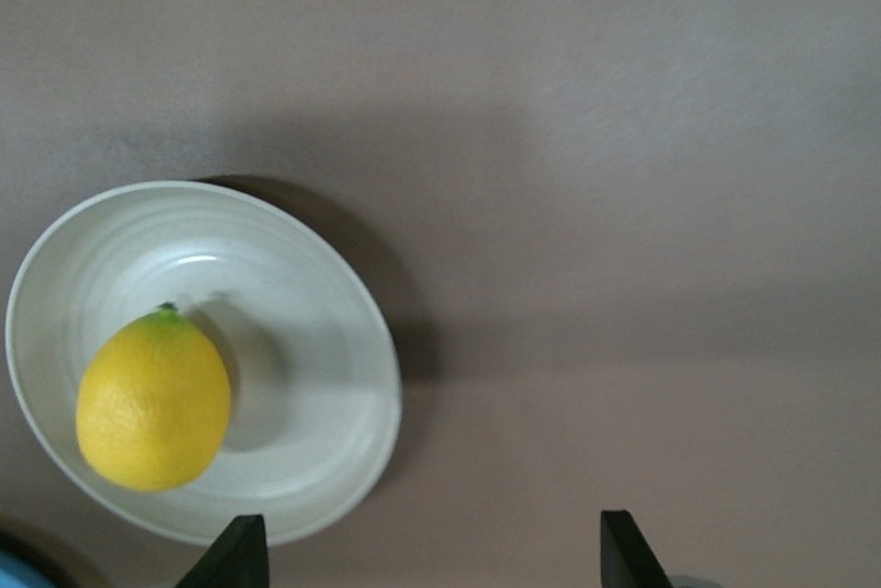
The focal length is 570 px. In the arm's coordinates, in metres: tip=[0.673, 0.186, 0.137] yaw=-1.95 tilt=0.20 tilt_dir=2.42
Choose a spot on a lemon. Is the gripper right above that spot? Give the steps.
Lemon: pixel (154, 392)
Spot straight below the gripper: (465, 354)
Gap right in the image ≈ -0.133 m
Gap up in the image ≈ 0.001 m
Image right, in the arm's axes = (cos(yaw), sin(yaw)) = (cos(-1.95), sin(-1.95)) = (-0.370, -0.929)
Image up, in the arm's axes = (-sin(yaw), cos(yaw)) = (0.929, -0.370)
Move = gap right · image right + gap up · image up = -0.133 · (-0.370, -0.929) + 0.001 · (0.929, -0.370) = (0.050, 0.123) m
Goal = tip + move = (0.673, 0.186) + (0.050, 0.123) = (0.723, 0.309) m
Distance to move = √(0.050² + 0.123²) = 0.133 m
Lined up (within 0.02 m)? 0.133 ≥ 0.02, so no
